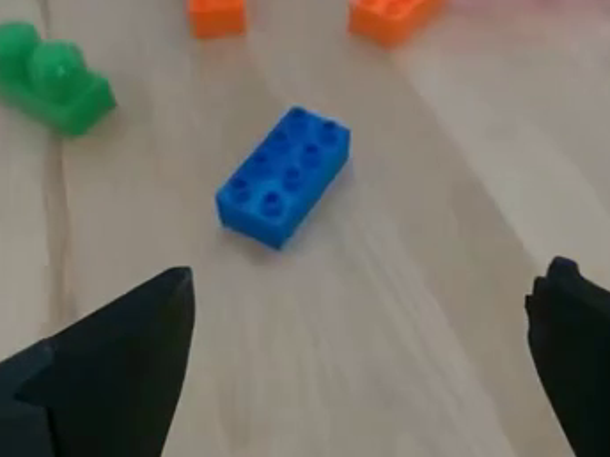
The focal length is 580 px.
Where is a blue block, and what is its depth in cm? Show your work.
Position in the image: (270, 193)
Endpoints: (254, 153), (316, 200)
Apparent span = √((316 - 254)² + (200 - 153)²) = 78 px
Actual span ≈ 3.4 cm
Distance = focal length × actual span / apparent span = 580 × 3.4 / 78 = 25.3 cm
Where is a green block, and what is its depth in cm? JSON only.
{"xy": [41, 80], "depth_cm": 26.7}
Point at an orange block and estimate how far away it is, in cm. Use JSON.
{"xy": [396, 4], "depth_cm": 31.8}
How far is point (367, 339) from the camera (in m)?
0.216
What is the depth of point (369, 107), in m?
0.295
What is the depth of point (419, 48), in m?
0.324
